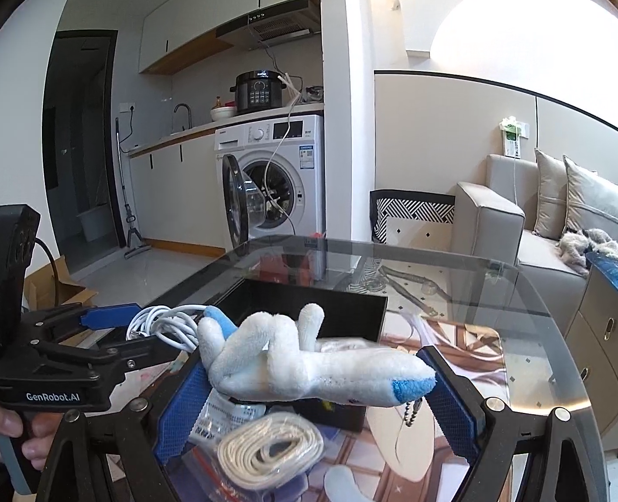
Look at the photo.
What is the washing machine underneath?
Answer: The kitchen counter
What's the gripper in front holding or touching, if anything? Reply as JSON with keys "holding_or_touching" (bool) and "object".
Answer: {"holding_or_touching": true, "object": "white plush toy with blue patches"}
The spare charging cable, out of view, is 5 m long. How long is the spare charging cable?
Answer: 5 m
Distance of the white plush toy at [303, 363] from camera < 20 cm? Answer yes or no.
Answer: yes
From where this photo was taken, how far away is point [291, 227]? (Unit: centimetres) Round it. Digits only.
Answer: 131
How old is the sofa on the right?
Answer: Can't tell from the photo
